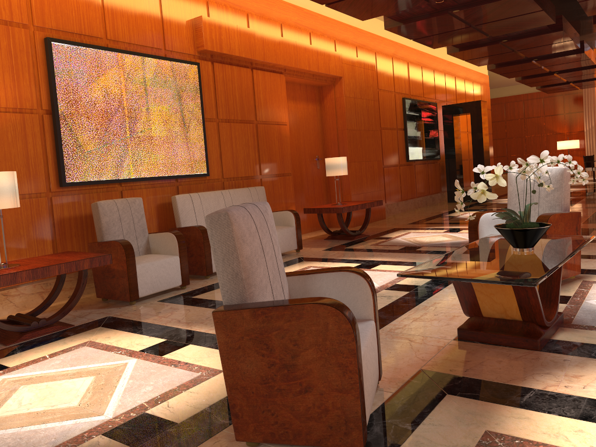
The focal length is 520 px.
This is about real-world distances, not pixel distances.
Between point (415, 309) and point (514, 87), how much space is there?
861 inches

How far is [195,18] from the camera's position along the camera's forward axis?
6.60 metres

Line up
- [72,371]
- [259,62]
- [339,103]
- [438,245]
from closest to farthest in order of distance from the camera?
[72,371]
[438,245]
[259,62]
[339,103]

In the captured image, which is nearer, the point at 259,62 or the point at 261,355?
the point at 261,355

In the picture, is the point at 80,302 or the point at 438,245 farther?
the point at 438,245

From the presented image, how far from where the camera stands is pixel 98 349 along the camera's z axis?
11.5 feet

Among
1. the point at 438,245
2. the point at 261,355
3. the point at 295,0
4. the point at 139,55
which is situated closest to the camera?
the point at 261,355

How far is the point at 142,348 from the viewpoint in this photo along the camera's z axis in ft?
11.3

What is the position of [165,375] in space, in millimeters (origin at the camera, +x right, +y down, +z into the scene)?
(-755, 982, 2941)

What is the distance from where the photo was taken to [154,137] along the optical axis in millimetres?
5989

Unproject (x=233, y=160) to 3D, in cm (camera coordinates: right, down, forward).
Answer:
(-90, -59, 712)

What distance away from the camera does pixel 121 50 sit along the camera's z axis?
18.6ft

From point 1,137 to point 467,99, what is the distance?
13.5 metres

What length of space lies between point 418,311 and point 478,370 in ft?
3.78

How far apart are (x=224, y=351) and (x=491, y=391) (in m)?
1.29

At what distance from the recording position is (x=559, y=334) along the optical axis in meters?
3.09

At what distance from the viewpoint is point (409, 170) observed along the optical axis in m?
11.9

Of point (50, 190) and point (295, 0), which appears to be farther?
point (295, 0)

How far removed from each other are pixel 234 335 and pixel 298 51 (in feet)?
22.5

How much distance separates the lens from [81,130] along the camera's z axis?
207 inches

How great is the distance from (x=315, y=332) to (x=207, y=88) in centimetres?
538

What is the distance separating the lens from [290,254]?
274 inches

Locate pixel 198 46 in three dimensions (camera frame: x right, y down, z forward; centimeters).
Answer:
(-128, -200, 661)
